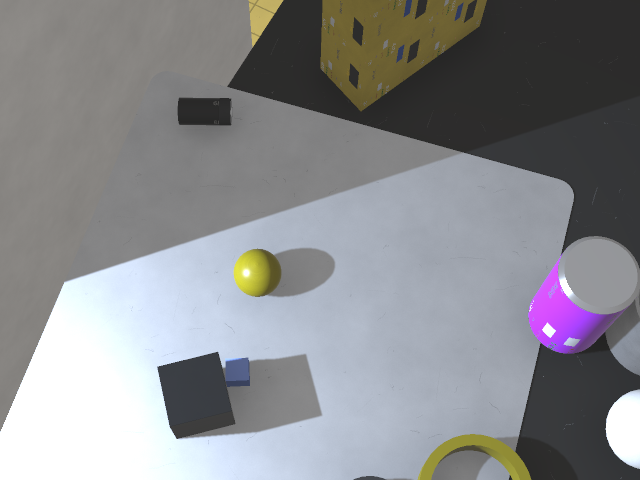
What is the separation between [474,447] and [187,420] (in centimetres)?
24.2

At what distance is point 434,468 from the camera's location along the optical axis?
2.769ft

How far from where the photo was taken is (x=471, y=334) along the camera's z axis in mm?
913

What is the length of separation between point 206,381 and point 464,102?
0.38 metres

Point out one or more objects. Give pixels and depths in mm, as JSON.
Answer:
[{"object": "block", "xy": [196, 395], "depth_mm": 836}, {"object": "ball", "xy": [257, 272], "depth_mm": 887}]

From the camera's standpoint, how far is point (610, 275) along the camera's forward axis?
80.6 centimetres

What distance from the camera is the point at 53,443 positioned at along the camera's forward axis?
0.87 metres

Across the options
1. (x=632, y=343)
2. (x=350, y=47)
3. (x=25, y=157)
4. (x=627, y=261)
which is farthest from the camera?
(x=25, y=157)

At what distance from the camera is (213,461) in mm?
867

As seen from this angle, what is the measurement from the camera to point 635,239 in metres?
0.95

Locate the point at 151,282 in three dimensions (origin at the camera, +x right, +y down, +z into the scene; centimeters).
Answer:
(-15.3, 3.9, 92.6)

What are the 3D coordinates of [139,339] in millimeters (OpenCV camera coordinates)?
(-160, 88, 906)

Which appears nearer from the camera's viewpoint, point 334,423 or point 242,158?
point 334,423

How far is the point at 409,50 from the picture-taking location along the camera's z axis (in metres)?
0.96

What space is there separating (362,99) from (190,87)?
0.561 feet

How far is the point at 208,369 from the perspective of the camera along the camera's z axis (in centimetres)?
84.4

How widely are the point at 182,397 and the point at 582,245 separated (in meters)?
0.35

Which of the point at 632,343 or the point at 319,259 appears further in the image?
the point at 319,259
